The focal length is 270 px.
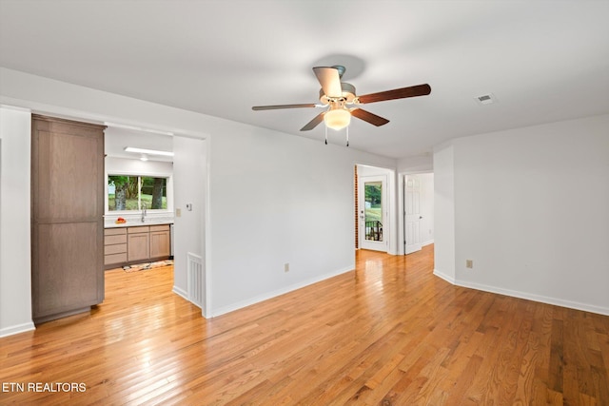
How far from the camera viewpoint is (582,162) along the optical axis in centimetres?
343

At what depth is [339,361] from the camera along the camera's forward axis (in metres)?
2.34

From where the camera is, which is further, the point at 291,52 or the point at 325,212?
the point at 325,212

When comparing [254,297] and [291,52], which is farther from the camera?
[254,297]

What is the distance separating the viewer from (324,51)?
183cm

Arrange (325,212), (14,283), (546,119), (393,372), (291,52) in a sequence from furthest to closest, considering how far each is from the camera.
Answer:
(325,212)
(546,119)
(14,283)
(393,372)
(291,52)

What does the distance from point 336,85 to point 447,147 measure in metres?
3.60

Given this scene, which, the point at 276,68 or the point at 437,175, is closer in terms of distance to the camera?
the point at 276,68

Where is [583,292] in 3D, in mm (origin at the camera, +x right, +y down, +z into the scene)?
(3541, 1134, 3416)

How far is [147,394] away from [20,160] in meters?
2.73

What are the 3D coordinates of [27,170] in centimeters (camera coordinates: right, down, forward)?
(-293, -34, 284)

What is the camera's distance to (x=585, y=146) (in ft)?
11.2

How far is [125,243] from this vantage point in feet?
18.3

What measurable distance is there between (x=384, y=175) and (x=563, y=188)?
3.64 metres

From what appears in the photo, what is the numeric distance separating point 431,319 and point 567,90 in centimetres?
268

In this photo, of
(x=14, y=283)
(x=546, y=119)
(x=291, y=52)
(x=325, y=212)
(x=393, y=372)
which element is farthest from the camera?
(x=325, y=212)

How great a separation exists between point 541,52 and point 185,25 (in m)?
2.36

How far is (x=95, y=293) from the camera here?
3.45 meters

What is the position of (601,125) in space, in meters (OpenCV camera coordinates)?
(3.65, -0.95, 3.30)

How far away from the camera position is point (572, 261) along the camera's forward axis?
11.5ft

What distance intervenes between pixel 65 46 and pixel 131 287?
3682mm

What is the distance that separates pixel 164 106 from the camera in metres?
2.89

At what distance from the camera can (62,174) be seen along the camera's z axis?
3.21m
